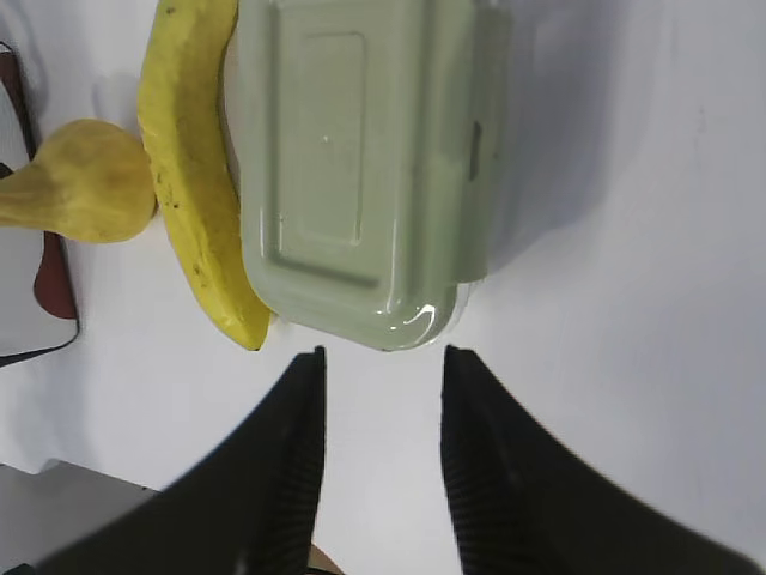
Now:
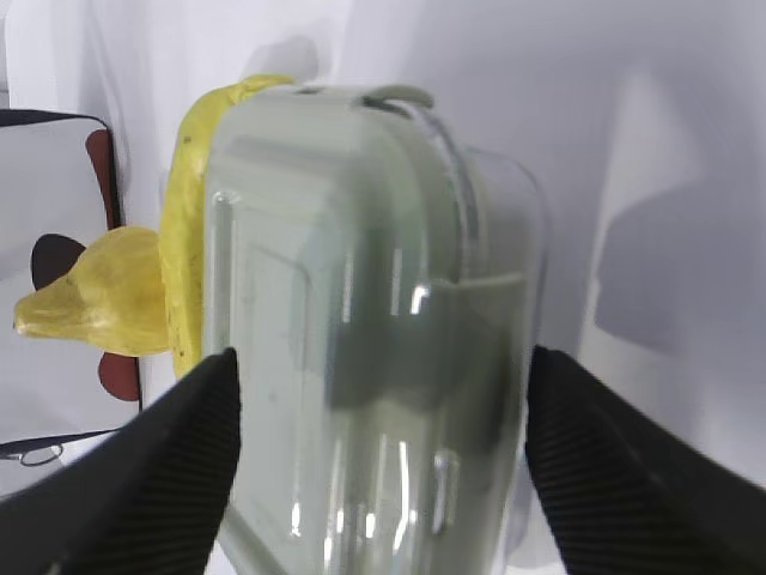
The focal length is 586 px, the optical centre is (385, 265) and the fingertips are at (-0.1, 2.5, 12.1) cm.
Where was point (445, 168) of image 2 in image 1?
out of view
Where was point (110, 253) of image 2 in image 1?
[76, 138]
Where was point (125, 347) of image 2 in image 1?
[95, 230]
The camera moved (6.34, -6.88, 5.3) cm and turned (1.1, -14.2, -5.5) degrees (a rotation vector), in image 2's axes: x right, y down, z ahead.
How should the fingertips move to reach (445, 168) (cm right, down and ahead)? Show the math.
In image 1: out of view, so can't triangulate
Estimated depth ≈ 10.7 cm
Right of the camera = (x − centre x) × depth ÷ focal length = (445 − 385) × 10.7 ÷ 586 = 1.1 cm
Down from the camera = (y − centre y) × depth ÷ focal length = (168 − 265) × 10.7 ÷ 586 = -1.8 cm
Offset = (right, down, depth) − fingertips = (1.1, -1.8, 10.7) − (-0.1, 2.5, 12.1) = (1.2, -4.3, -1.4) cm
Would the fingertips close on that exact spot? no
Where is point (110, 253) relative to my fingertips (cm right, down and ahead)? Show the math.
In image 1: (76, 138)
Lens distortion: small
With the camera's turn undone = (76, 138) rotated by (-1.1, 14.2, 5.5) degrees = (255, 141)
Parallax in x = 255 − 110 = 145 px
Pixels from centre = 255 − 385 = -130 px
Depth = (focal length × move right − pixels from centre × move ahead) ÷ parallax = (586 × 6.34 − (-130) × 5.3) ÷ 145 = (3715.24 − (-689)) ÷ 145 = 4404.24 ÷ 145 = 30.4 cm
Right of the camera ≈ -14.1 cm
Down from the camera ≈ -0.6 cm
Offset = (right, down, depth) − fingertips = (-14.1, -0.6, 30.4) − (-0.1, 2.5, 12.1) = (-14.0, -3.1, 18.3) cm
Would the fingertips close on that exact spot? no
